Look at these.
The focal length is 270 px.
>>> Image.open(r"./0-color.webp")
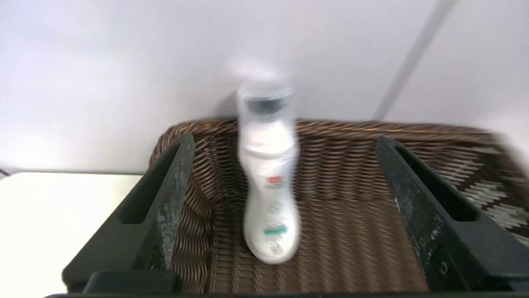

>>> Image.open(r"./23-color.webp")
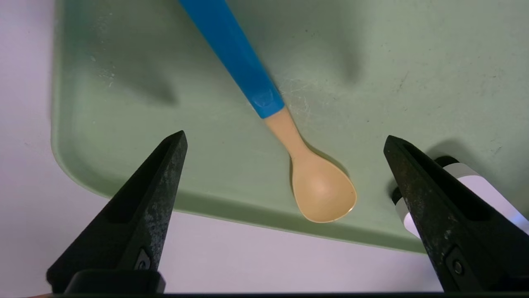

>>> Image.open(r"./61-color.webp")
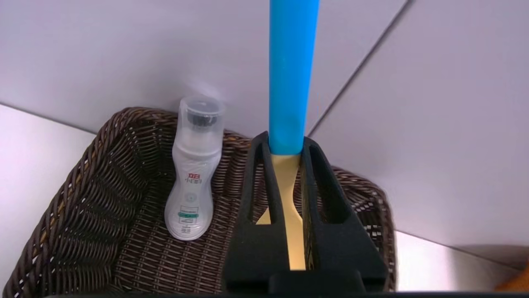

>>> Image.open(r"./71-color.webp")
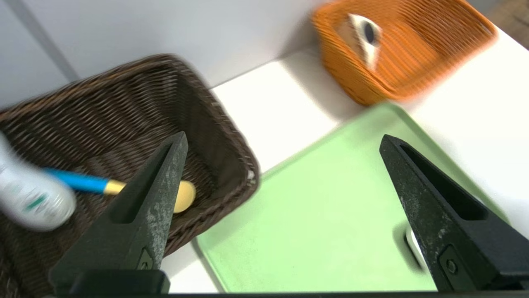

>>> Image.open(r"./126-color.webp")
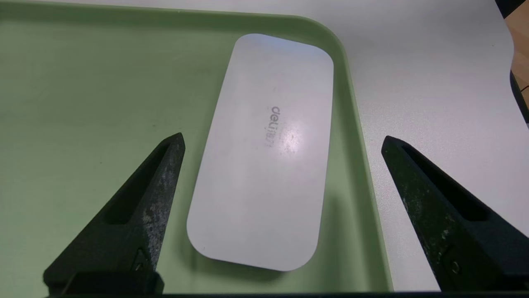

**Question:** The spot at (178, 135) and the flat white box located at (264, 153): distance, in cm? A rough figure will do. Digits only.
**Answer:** 4

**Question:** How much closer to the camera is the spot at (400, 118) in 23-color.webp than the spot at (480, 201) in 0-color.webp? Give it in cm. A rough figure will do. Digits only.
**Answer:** 7

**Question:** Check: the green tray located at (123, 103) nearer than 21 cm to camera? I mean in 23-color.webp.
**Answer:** Yes.

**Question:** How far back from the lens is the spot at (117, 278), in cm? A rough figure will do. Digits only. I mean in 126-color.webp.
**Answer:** 6

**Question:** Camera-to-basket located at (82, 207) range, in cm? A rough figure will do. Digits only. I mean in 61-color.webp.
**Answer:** 22

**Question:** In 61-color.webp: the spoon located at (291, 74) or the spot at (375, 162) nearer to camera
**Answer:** spoon located at (291, 74)

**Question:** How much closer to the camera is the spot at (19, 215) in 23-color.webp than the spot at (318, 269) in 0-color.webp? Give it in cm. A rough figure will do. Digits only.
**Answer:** 9

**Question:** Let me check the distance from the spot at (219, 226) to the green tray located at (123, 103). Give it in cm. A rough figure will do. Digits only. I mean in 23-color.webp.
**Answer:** 12

